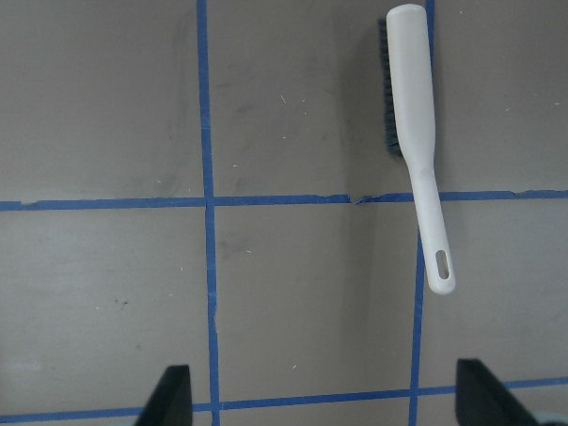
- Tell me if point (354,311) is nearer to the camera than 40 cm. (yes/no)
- No.
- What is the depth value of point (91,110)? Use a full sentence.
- From where the picture was taken, point (91,110) is about 43.6 cm away.
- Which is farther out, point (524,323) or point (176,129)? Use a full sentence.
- For point (524,323) versus point (176,129), the deeper object is point (524,323).
